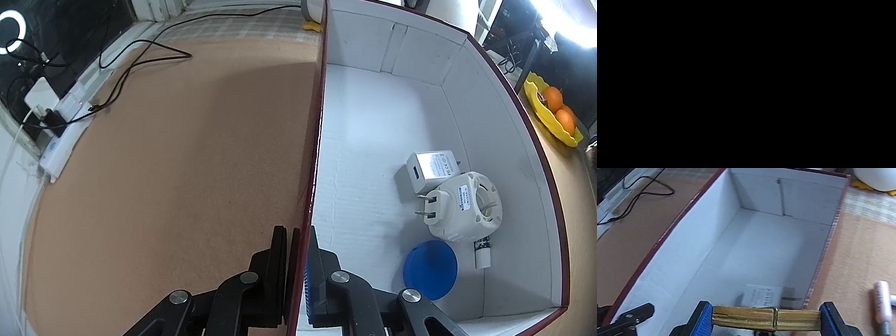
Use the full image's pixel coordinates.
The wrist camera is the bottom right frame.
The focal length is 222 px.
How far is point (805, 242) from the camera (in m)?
0.34
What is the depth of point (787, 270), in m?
0.32
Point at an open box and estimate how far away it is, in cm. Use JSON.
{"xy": [794, 245], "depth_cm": 34.3}
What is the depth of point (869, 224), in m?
0.35
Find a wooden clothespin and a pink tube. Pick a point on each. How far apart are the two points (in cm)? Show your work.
Wooden clothespin: at (766, 320), depth ≈ 11.2 cm
Pink tube: at (882, 304), depth ≈ 24.4 cm
Gap in the image plane ≈ 15.0 cm
Depth gap = 24.4 - 11.2 = 13.2 cm
Straight-line distance = √(gap in the image plane² + depth gap²) = √(15.0² + 13.2²) = 20.0 cm
